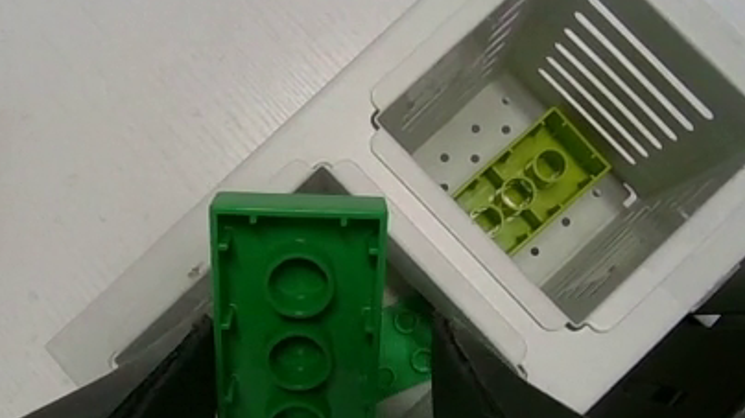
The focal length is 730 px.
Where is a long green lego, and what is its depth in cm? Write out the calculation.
Pixel: (548, 166)
Edges: (504, 149), (560, 213)
Size in the image = √((560 − 504)² + (213 − 149)²) = 85 px
Physical size ≈ 3.2 cm
Distance = focal length × physical size ÷ size in the image = 730 × 3.2 ÷ 85 = 27.5 cm
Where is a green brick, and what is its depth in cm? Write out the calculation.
Pixel: (299, 260)
Edges: (216, 345), (378, 345)
Size in the image = 378 − 216 = 162 px
Physical size ≈ 3.1 cm
Distance = focal length × physical size ÷ size in the image = 730 × 3.1 ÷ 162 = 14.0 cm
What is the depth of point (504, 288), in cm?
18.2
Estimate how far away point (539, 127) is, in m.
0.276
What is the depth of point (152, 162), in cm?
32.3
